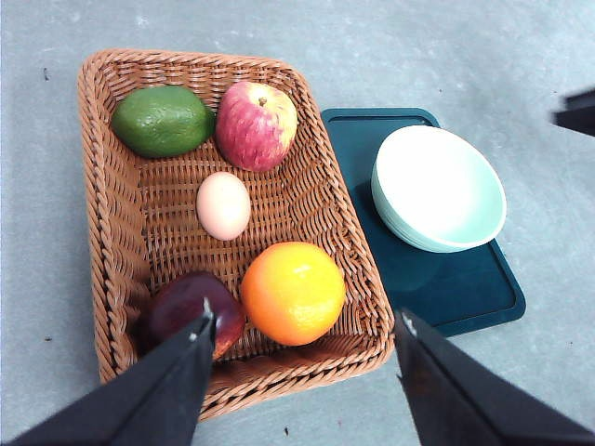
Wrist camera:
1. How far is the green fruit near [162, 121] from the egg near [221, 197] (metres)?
approximately 0.078 m
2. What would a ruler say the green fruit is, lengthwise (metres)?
approximately 0.082 m
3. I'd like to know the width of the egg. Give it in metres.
approximately 0.043 m
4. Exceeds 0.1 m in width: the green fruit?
no
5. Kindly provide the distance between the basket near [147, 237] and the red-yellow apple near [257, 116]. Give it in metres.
approximately 0.133 m
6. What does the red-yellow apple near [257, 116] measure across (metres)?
approximately 0.067 m
